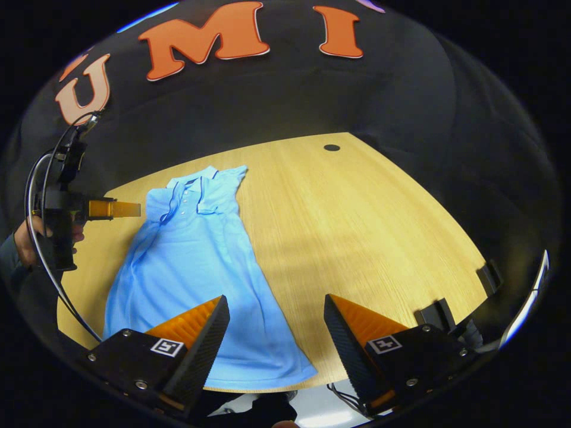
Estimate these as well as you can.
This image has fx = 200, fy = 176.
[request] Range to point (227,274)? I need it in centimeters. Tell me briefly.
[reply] Looks like 26.3 cm.
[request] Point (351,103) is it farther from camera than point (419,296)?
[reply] yes
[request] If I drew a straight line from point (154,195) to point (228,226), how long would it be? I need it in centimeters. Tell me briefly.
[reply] Close to 27.4 cm.
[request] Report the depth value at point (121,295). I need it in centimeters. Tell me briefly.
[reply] Looks like 21.6 cm.
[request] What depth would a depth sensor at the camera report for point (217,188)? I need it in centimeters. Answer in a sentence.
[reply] That's 42.4 cm.
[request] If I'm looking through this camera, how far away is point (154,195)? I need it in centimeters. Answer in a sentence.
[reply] The camera is 42.0 cm from point (154,195).
